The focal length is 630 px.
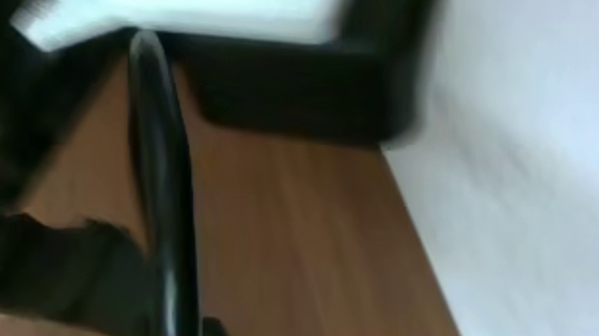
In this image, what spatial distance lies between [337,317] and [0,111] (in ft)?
1.833

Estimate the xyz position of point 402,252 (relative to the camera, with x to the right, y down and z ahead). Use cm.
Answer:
(11.0, 9.2, 73.7)

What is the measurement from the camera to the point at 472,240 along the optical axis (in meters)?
0.682

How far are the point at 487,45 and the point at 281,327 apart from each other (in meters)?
0.345

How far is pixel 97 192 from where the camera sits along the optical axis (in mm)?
640

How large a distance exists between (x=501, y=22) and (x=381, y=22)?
1.918ft

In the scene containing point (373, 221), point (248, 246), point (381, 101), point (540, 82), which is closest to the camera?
point (381, 101)

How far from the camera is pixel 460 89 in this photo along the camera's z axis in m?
0.700

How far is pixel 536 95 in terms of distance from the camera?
606 millimetres

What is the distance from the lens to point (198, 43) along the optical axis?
0.110m

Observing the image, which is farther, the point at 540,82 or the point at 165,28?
the point at 540,82

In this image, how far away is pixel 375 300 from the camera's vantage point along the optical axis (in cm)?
68.3

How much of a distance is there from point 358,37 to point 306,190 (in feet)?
2.118

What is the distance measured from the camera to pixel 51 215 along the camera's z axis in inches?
23.76

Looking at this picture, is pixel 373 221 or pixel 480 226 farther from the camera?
pixel 373 221

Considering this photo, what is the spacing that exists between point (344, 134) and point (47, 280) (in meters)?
0.077

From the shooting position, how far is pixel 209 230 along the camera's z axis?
2.171 feet

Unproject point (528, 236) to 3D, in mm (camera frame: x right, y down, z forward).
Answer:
(200, 60, 615)

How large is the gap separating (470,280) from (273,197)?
0.217 meters

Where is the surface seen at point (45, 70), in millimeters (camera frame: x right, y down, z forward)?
(-55, -21, 128)

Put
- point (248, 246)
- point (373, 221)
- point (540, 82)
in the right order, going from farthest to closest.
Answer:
point (373, 221)
point (248, 246)
point (540, 82)

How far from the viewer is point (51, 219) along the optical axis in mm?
602
